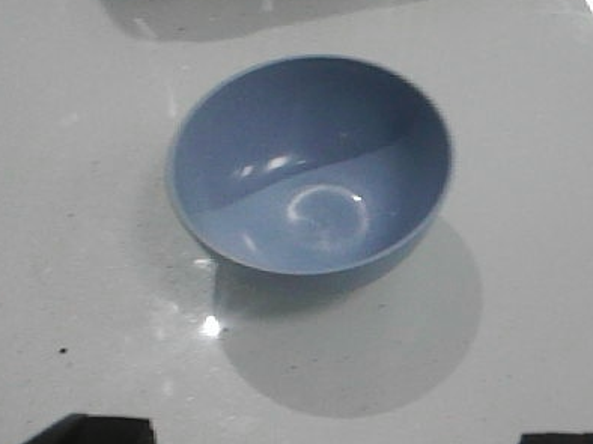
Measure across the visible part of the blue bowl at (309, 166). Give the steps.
Real size ≈ 13.3 cm
Edge pixels: (169, 166), (449, 166)
Size in pixels = 449 - 169 = 280 px
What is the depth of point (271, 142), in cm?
40.2
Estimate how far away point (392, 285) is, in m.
0.377
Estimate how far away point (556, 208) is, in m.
0.395
